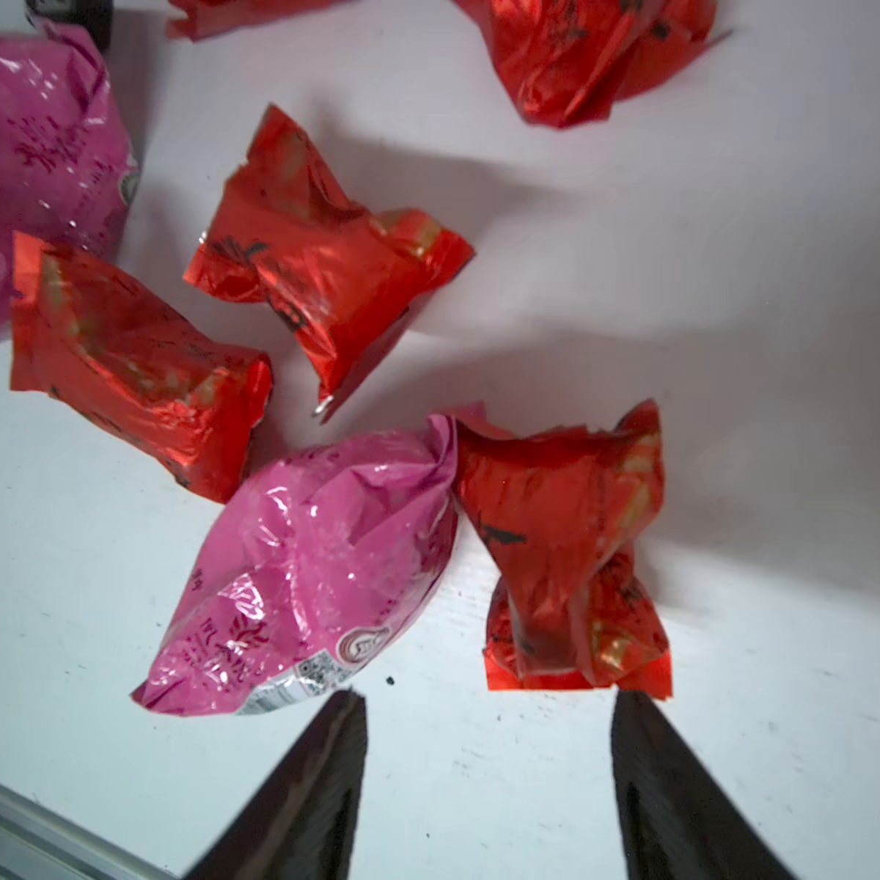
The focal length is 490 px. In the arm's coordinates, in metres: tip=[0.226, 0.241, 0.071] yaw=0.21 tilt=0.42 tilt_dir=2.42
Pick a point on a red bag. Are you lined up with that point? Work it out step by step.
Red bag: at (570, 548)
Spot straight below the gripper: (532, 578)
Gap right in the image ≈ 0.015 m
Gap up in the image ≈ 0.026 m
Image right, in the arm's axes = (cos(yaw), sin(yaw)) = (cos(0.21), sin(0.21)) = (0.978, 0.208)
Image up, in the arm's axes = (-sin(yaw), cos(yaw)) = (-0.208, 0.978)
Move = gap right · image right + gap up · image up = 0.015 · (0.978, 0.208) + 0.026 · (-0.208, 0.978) = (0.009, 0.029) m
Goal = tip + move = (0.226, 0.241) + (0.009, 0.029) = (0.235, 0.270) m
Length of the move = √(0.009² + 0.029²) = 0.030 m
Lined up (within 0.02 m)? 0.030 ≥ 0.02, so no
